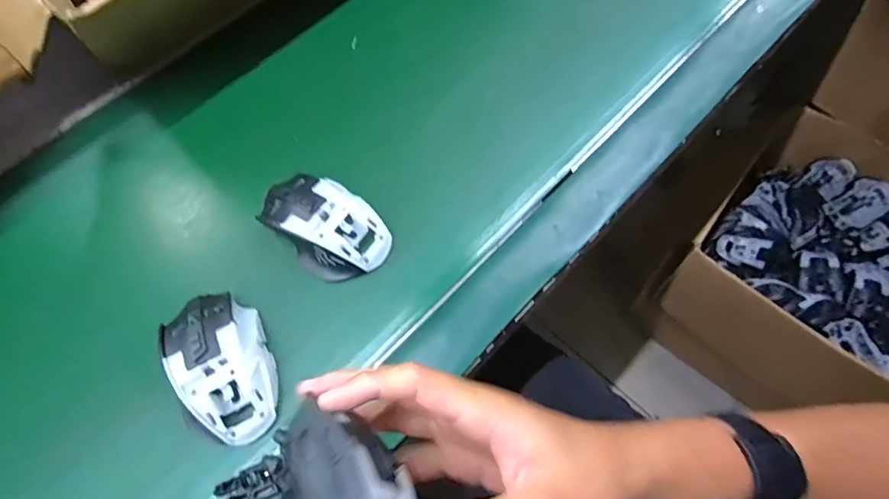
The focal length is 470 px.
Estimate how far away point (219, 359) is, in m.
0.333
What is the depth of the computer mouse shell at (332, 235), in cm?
39.2
